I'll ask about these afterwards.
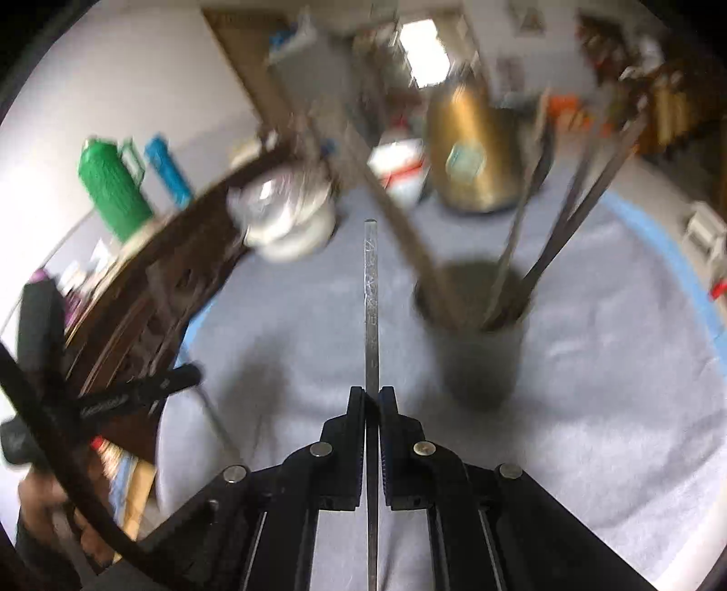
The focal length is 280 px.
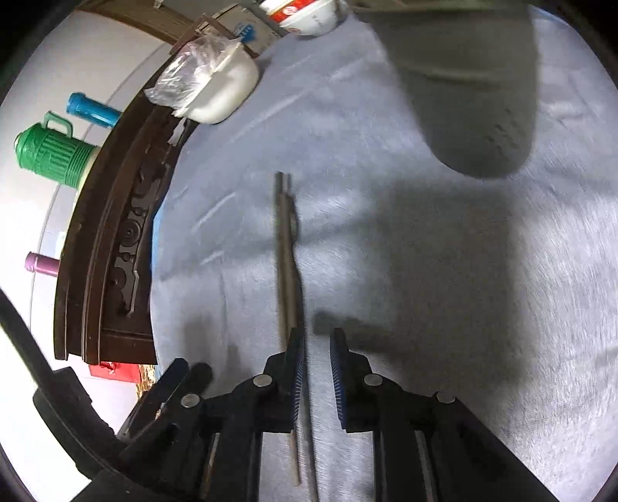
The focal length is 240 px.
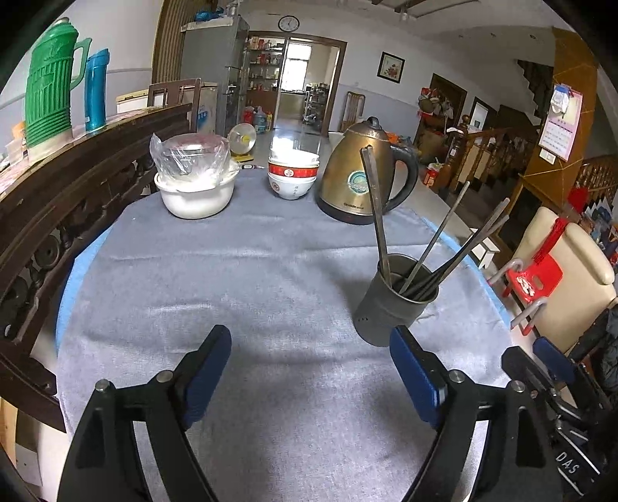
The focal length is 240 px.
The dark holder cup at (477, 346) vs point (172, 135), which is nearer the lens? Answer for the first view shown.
the dark holder cup at (477, 346)
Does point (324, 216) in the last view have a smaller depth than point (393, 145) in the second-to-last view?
no
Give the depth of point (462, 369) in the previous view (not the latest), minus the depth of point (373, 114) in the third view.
-3667 millimeters
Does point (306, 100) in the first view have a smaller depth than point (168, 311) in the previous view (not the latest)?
no
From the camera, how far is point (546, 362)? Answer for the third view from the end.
215 millimeters
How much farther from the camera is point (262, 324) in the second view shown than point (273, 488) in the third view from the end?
111 millimeters
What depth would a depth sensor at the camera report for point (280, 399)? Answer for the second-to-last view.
74 millimeters
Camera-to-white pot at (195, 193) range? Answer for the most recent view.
377 millimeters
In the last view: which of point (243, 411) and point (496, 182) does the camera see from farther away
point (496, 182)
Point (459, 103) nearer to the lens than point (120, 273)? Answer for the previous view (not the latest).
yes
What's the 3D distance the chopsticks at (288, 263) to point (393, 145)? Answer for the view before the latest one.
111 millimeters
